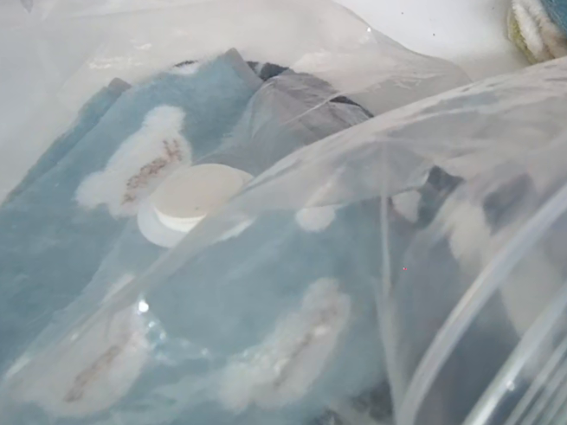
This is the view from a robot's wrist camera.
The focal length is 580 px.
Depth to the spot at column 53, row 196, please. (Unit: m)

Approximately 0.385m

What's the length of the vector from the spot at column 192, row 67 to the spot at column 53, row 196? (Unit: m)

Approximately 0.112m

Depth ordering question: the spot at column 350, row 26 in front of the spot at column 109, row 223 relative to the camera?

No

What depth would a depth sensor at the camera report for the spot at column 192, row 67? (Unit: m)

Approximately 0.410m

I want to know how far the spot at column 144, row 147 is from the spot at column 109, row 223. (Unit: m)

Approximately 0.047m

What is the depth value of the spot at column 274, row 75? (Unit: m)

Approximately 0.409m

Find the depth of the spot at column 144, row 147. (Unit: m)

Approximately 0.381m

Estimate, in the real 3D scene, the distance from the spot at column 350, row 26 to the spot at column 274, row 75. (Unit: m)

Approximately 0.100m

